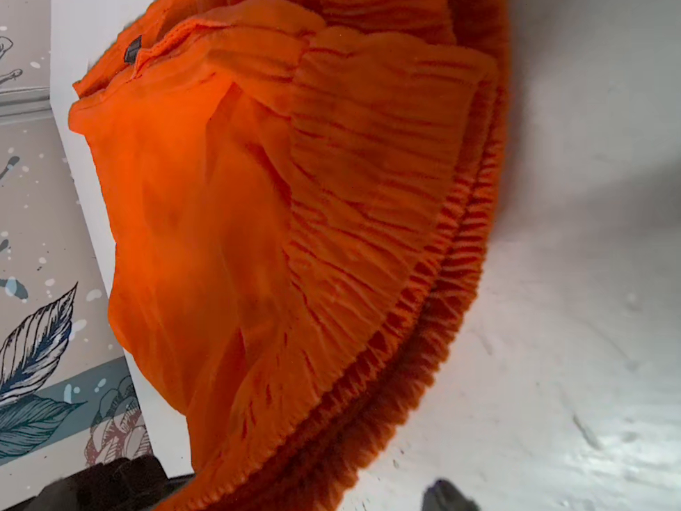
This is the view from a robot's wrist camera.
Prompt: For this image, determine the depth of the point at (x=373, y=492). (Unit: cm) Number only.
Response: 23.3

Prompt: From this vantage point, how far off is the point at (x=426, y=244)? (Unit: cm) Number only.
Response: 10.5

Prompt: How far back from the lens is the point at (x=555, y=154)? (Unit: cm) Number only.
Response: 12.6

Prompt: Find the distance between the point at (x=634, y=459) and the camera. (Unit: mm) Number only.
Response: 134

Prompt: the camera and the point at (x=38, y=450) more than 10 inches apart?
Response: Yes

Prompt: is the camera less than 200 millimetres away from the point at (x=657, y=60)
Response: Yes

